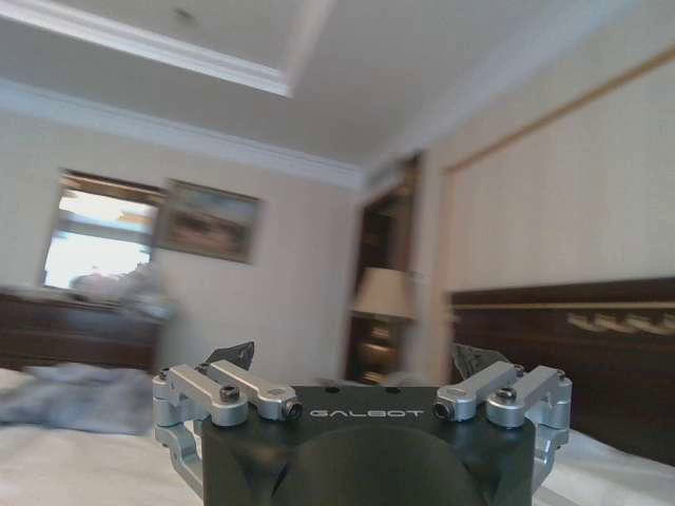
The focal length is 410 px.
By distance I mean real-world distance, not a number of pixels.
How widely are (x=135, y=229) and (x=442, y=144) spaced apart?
2509 millimetres

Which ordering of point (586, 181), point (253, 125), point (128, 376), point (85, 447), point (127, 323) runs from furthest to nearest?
point (253, 125) → point (127, 323) → point (586, 181) → point (128, 376) → point (85, 447)

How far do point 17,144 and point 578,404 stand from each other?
406.6 cm

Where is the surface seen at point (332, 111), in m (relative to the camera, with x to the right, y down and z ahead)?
(0.002, -1.091, 3.120)

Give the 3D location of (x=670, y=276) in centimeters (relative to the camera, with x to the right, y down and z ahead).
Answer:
(100.8, 6.5, 122.0)

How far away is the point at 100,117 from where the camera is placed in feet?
11.36

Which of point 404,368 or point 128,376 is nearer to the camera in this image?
point 128,376

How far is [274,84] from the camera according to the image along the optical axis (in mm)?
2919

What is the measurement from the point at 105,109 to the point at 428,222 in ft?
9.31

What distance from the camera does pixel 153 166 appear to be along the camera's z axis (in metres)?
3.55

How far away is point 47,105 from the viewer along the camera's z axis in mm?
3347

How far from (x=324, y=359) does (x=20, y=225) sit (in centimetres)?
270.8

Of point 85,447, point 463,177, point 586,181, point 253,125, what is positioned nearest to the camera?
point 85,447

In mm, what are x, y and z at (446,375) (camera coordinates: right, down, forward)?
(617, 653, 2226)

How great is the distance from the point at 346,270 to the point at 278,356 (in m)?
1.02

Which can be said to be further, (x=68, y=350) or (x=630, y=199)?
(x=68, y=350)

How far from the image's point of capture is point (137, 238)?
3.40 m

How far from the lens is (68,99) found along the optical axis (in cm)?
338.1

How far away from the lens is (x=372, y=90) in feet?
9.09

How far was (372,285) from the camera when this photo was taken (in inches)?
102.08

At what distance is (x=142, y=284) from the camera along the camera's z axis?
299.0cm

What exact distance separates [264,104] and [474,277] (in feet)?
6.64
